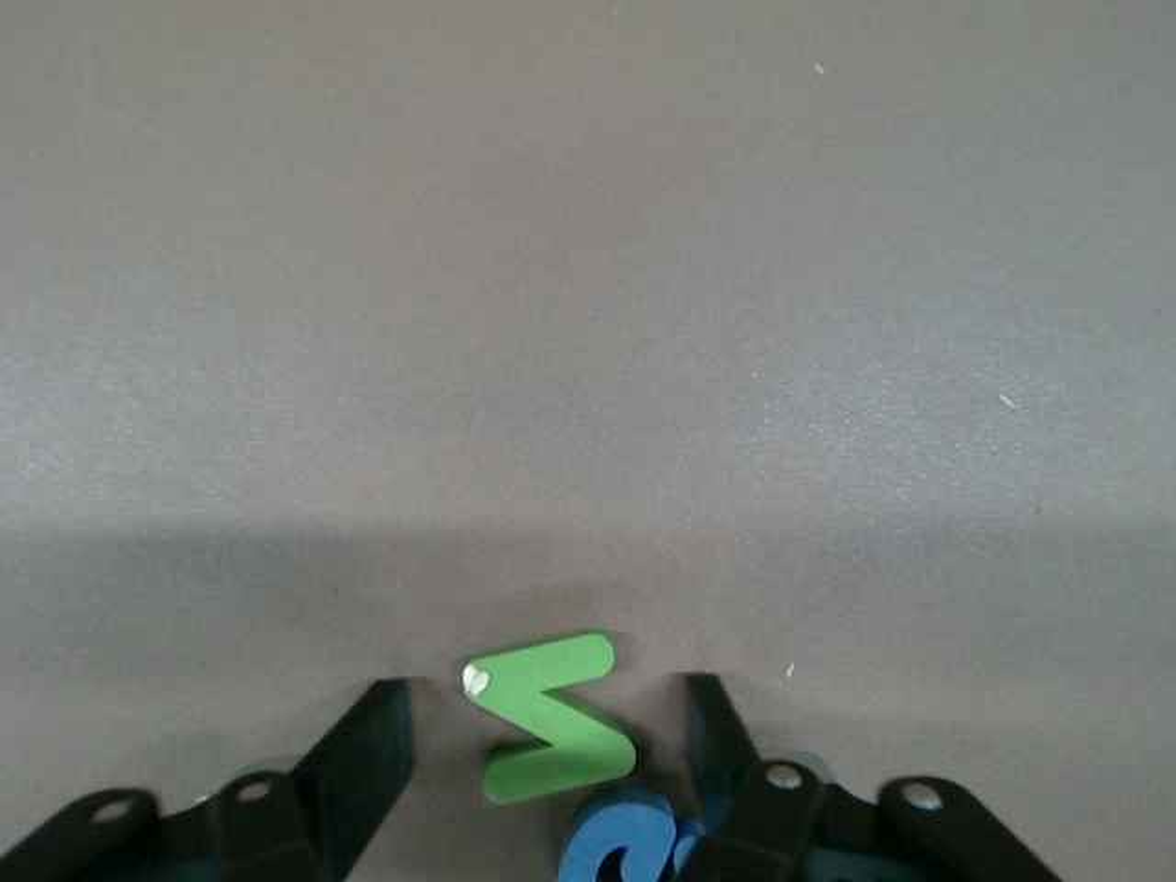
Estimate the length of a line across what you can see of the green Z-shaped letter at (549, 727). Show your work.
Physical span ≈ 3.0 cm
Opposite edges: (532, 646), (564, 791)
Span in pixels = sqrt((564 - 532)^2 + (791 - 646)^2) = 148 px
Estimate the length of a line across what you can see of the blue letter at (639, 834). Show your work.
Physical span ≈ 2.2 cm
Opposite edges: (570, 834), (677, 834)
Span in pixels = 677 - 570 = 107 px
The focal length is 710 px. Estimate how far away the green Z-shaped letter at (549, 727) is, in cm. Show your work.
Distance = focal length * physical span / span in pixels = 710 * 3.0 / 148 = 14.4 cm
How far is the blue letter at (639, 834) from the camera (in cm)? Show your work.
Distance = focal length * physical span / span in pixels = 710 * 2.2 / 107 = 14.6 cm
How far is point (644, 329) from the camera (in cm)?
16.0
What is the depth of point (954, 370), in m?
0.160
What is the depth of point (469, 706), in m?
0.152
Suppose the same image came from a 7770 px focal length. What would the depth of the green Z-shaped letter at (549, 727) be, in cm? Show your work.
Distance = focal length * physical span / span in pixels = 7770 * 3.0 / 148 = 157.5 cm
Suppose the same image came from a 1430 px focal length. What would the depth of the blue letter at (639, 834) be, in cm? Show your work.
Distance = focal length * physical span / span in pixels = 1430 * 2.2 / 107 = 29.4 cm
